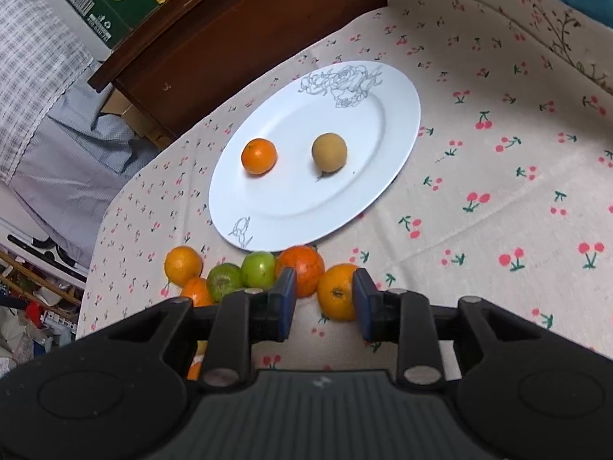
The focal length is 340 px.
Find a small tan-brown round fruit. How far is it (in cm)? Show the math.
Pixel: (329, 148)
Endpoints: (329, 133), (329, 172)
Size in pixels = 172 - 133 = 39 px
True size ≈ 2.9 cm
Distance from the camera = focal length * true size / size in pixels = 340 * 2.9 / 39 = 25.3 cm
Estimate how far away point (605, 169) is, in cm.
14.5
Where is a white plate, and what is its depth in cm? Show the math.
Pixel: (367, 102)
Endpoints: (216, 229), (411, 83)
Size in pixels = sqrt((411 - 216)^2 + (229 - 83)^2) = 244 px
True size ≈ 19.9 cm
Distance from the camera = focal length * true size / size in pixels = 340 * 19.9 / 244 = 27.7 cm
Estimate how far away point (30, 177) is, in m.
0.545
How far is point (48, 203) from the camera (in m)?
0.594
